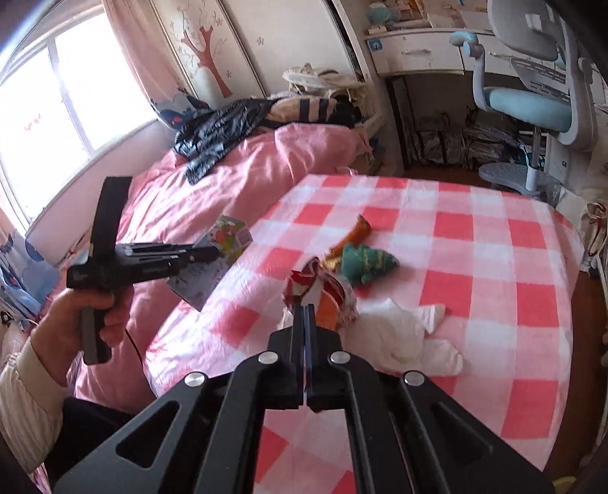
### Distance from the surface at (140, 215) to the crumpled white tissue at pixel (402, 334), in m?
0.909

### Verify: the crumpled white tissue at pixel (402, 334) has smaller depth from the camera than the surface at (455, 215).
yes

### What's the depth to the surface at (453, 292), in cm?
20.6

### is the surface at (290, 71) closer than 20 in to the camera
no

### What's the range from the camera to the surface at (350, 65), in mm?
788

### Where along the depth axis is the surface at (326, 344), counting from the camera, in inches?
3.6

